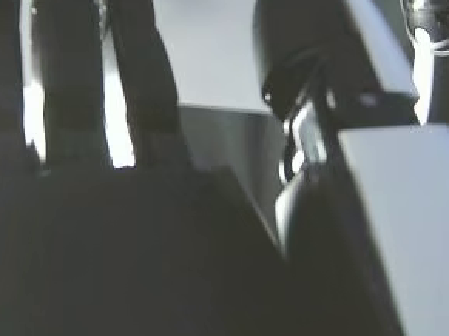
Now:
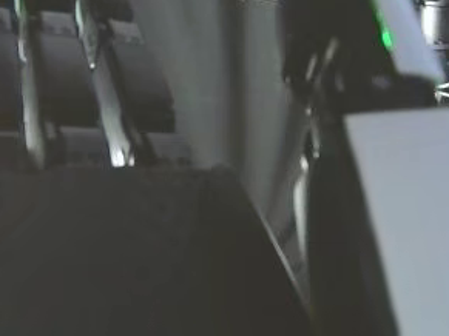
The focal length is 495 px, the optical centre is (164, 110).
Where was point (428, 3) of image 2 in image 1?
out of view
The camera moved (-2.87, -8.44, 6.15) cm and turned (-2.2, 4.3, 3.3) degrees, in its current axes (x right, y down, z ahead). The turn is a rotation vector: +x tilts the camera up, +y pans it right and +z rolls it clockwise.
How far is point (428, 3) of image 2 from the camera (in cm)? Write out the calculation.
In image 1: out of view, so can't triangulate
Depth by eye ≈ 45.3 cm
